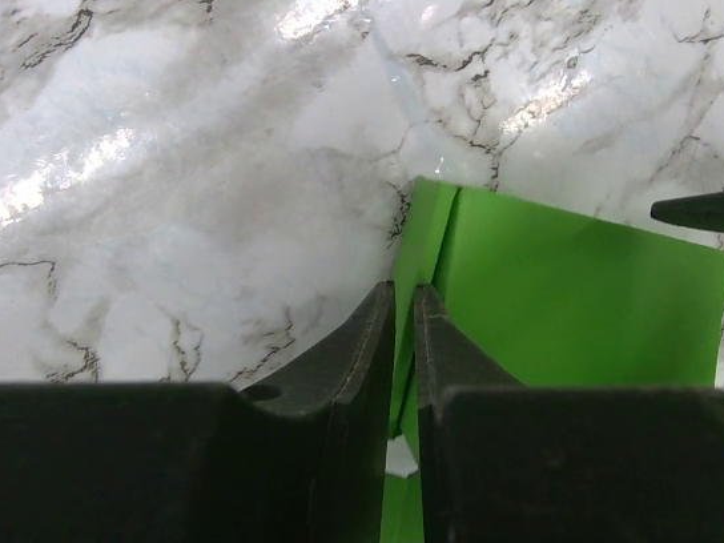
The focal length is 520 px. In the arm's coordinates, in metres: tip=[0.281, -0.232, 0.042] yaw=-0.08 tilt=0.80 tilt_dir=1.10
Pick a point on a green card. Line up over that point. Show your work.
Green card: at (575, 300)
Where the gripper would land: (397, 290)
Gap right in the picture ≈ 0.058 m
Gap up in the picture ≈ -0.006 m
Picture right, in the arm's axes = (cos(yaw), sin(yaw)) = (cos(-0.08), sin(-0.08)) = (0.997, -0.080)
Picture up, in the arm's axes = (-sin(yaw), cos(yaw)) = (0.080, 0.997)
Move = gap right × picture right + gap up × picture up = 0.058 × (0.997, -0.080) + (-0.006) × (0.080, 0.997) = (0.057, -0.011) m
New position = tip + move = (0.281, -0.232) + (0.057, -0.011) = (0.338, -0.243) m
Length of the move = √(0.057² + (-0.011)²) = 0.058 m
Lined up before the move (within 0.02 m)? 0.058 ≥ 0.02, so no
